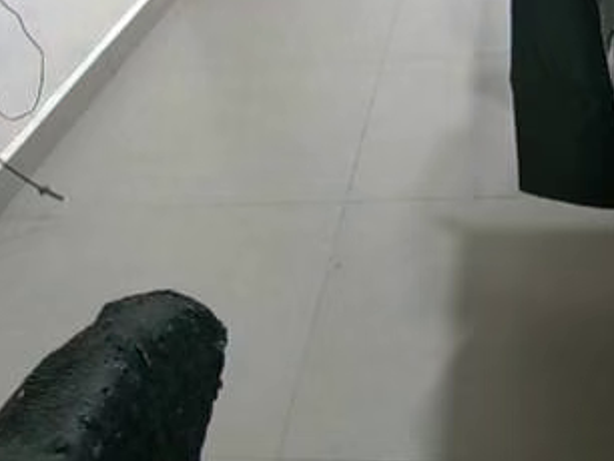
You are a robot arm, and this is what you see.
Operator: Distance from point [213, 381] to point [209, 325], in millimetres? Just the number.
Robot: 7
Operator: Distance from point [111, 433] to point [191, 357], in millimetres? Just the number.
Robot: 20
Operator: I need to know if point [111, 433] is closer than 52 mm to the camera. Return a boolean.
Robot: false
Operator: Need depth of point [191, 357] from the camera. (Unit: millimetres) Just the number.
Robot: 93
Operator: What depth would a depth sensor at the camera report for point [209, 325], in millimetres? Just the number.
Robot: 102
Operator: What's the range from the camera to point [213, 381], in millimetres? Just the number.
Robot: 103
